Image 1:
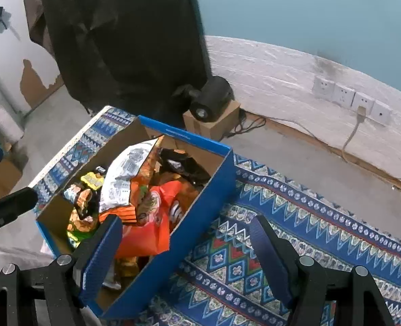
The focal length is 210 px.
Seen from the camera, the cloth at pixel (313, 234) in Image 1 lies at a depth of 30.6 cm.
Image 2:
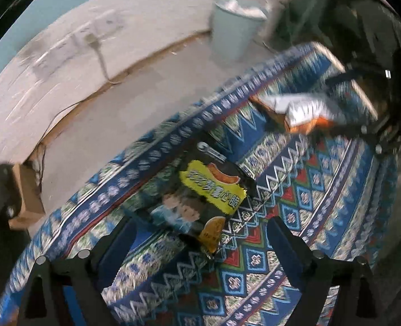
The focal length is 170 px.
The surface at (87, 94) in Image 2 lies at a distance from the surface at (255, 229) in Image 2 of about 74.6 cm.
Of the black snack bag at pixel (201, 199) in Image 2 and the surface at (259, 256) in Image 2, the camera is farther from the surface at (259, 256) in Image 2.
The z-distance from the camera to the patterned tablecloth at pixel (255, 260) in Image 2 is 15.6 cm.
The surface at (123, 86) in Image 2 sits 62.5 cm from the camera.
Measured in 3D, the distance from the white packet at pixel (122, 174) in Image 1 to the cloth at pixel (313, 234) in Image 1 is 32.0 cm.
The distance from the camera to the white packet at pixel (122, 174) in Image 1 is 26.9 cm.
